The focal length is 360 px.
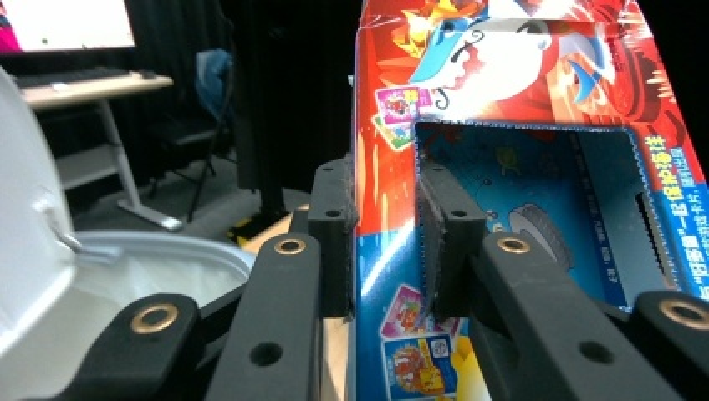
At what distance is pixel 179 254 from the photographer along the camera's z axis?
0.209 meters

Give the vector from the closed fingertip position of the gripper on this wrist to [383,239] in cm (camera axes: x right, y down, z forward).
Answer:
(-0.3, 0.3, -2.2)

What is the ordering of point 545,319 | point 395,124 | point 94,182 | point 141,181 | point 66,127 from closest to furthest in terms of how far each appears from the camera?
1. point 545,319
2. point 395,124
3. point 66,127
4. point 94,182
5. point 141,181

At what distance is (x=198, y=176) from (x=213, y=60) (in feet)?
2.587

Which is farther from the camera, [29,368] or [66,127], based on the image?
[66,127]

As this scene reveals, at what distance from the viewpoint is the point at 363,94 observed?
0.101 m

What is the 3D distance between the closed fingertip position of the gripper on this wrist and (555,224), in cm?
7.7

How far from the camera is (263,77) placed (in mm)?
1502

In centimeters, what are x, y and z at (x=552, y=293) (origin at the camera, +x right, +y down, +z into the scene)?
(3.4, 1.6, 6.2)

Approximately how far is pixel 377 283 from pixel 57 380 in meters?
0.244

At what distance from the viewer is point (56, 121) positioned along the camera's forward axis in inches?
69.23

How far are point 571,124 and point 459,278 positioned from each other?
5.9 centimetres

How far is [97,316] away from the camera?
22.9 centimetres

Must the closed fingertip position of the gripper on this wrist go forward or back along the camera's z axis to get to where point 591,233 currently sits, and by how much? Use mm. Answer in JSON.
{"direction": "forward", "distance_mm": 29}

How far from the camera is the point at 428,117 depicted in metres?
0.099

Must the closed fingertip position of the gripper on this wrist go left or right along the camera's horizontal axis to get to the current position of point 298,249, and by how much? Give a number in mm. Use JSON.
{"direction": "left", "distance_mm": 22}

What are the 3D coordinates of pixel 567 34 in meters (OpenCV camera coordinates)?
(0.069, -0.053, 0.115)

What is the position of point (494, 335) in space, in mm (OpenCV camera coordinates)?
(29, 27, 73)

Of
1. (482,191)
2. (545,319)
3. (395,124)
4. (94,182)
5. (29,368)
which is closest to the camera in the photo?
(545,319)

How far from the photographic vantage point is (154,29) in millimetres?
2111

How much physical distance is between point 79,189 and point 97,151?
329 millimetres

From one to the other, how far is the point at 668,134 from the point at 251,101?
5.214 ft

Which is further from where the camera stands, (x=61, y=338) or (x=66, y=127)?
(x=66, y=127)

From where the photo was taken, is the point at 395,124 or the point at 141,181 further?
the point at 141,181

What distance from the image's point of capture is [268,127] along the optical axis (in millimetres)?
1602

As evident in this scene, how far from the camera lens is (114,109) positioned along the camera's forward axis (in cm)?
199.4

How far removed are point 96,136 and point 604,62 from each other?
232.5 cm
